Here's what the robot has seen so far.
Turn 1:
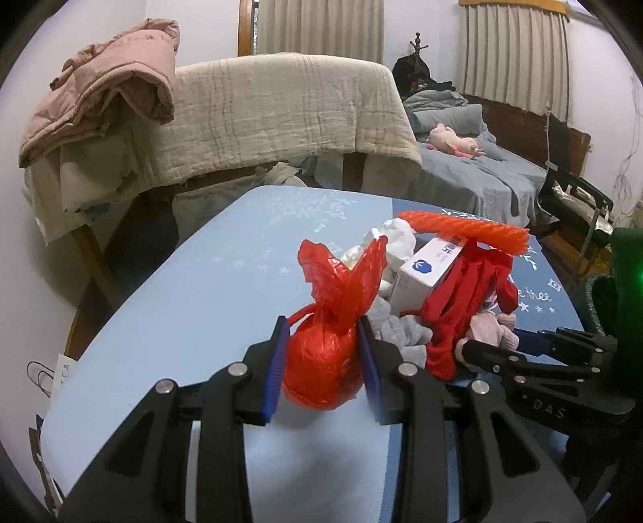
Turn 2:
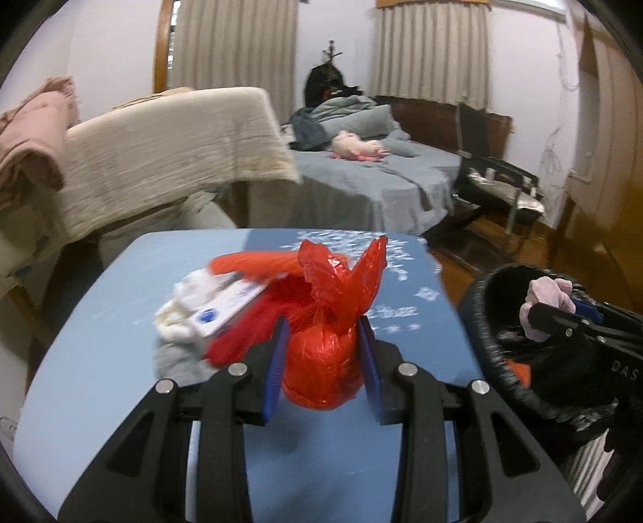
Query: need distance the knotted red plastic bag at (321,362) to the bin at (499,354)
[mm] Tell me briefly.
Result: 227 mm or so.
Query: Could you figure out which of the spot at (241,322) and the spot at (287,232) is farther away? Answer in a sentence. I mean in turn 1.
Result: The spot at (287,232) sits farther back.
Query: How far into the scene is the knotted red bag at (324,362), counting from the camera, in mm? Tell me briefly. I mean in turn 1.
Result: Looks like 102 mm.
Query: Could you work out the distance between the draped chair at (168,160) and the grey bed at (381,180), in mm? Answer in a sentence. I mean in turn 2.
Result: The distance is about 778 mm.
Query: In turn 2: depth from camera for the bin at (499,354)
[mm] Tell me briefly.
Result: Approximately 207 mm.
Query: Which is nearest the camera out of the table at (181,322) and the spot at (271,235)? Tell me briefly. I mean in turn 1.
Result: The table at (181,322).
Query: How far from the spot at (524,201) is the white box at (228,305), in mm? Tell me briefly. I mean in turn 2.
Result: ~1398 mm
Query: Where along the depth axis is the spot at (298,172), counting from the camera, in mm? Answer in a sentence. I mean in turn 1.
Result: It's 2133 mm away.
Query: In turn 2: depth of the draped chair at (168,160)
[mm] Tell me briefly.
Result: Looks like 480 mm.
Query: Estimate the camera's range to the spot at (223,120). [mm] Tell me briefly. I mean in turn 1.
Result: Estimated at 449 mm.
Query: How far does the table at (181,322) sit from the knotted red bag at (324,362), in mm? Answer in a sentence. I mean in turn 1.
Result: My estimate is 173 mm.
